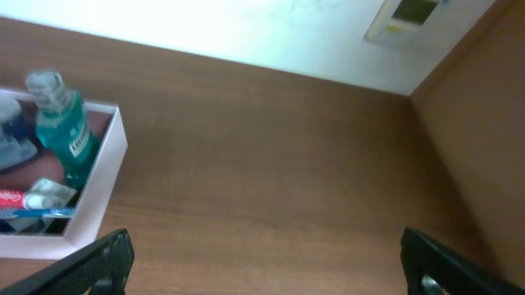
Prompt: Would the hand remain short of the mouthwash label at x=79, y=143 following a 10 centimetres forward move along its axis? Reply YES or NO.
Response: YES

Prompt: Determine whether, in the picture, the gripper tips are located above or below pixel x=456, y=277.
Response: above

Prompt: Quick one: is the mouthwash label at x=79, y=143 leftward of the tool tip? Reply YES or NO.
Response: YES

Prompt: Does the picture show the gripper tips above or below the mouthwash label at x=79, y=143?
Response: below

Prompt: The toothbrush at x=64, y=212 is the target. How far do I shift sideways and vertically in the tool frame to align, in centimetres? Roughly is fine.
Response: 24 centimetres left / 13 centimetres down

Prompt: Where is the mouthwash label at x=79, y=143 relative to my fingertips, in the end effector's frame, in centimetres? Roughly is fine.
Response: 23 centimetres left / 6 centimetres down / 23 centimetres forward

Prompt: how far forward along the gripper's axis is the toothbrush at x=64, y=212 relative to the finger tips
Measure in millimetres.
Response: 183 millimetres

